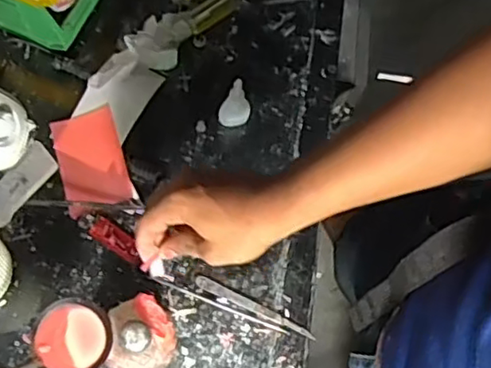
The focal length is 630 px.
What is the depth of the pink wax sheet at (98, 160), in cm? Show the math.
Opposite edges: (83, 113), (110, 204)
Physical span ≈ 10.9 cm
Span in the image = √((110 − 83)² + (204 − 113)²) = 95 px
Distance from the camera = focal length × physical span ÷ span in the image = 630 × 10.9 ÷ 95 = 72.3 cm
